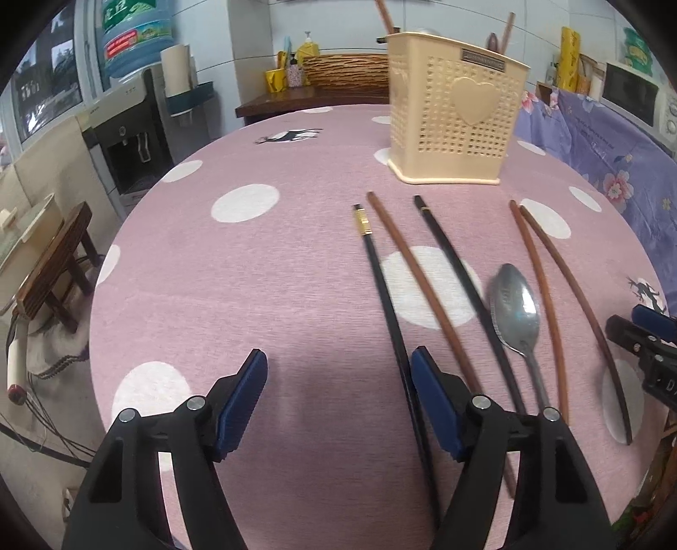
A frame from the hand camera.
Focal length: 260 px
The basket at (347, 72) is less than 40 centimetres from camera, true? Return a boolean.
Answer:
False
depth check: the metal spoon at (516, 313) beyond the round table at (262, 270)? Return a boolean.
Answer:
False
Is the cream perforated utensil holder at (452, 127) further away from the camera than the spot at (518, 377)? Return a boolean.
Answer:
True
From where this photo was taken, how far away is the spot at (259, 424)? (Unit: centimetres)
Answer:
~10.9 centimetres.
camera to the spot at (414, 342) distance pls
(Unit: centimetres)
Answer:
~13.5 centimetres.
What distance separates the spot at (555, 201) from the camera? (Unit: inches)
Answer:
~9.4 inches.
